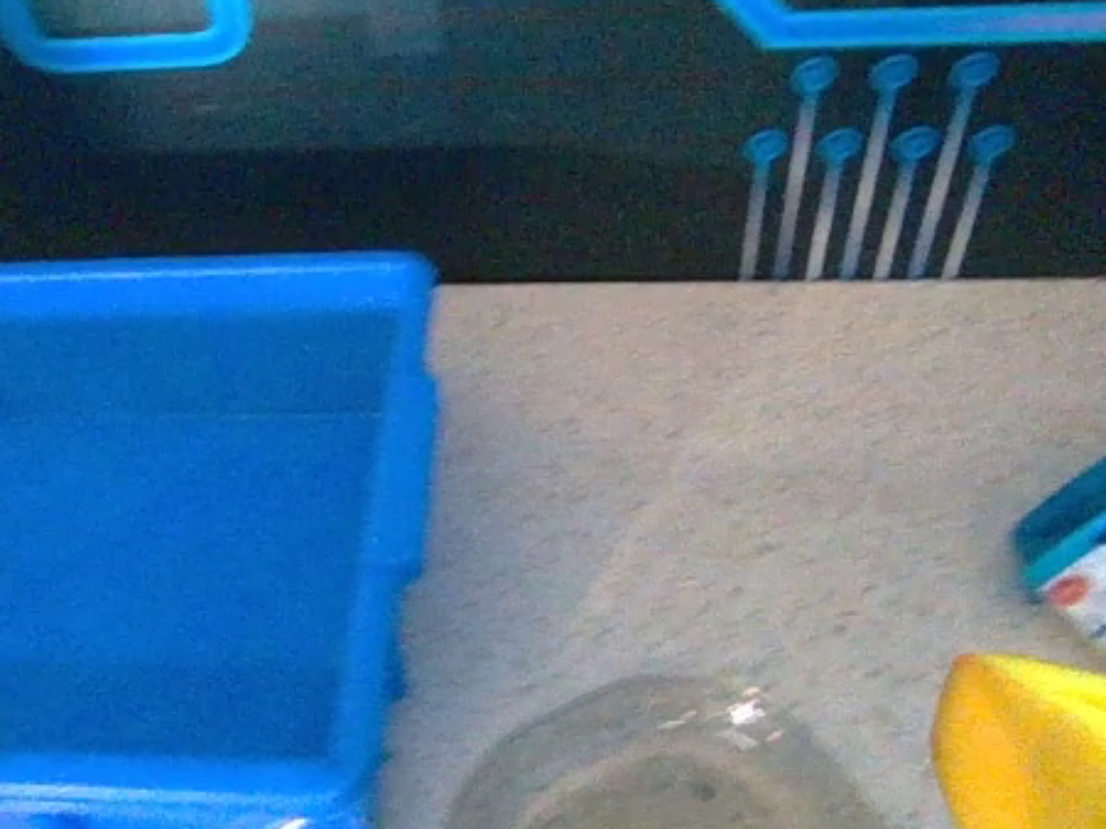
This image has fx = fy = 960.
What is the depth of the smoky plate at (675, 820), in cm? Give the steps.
Real span ≈ 14.6 cm
Edges: (452, 802), (866, 802)
Span in the image = 866 - 452 = 414 px
Depth = focal length · real span / span in the image = 960 · 14.6 / 414 = 33.9 cm
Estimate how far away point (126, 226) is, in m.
0.566
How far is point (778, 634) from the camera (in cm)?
38.3
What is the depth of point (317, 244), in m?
0.561
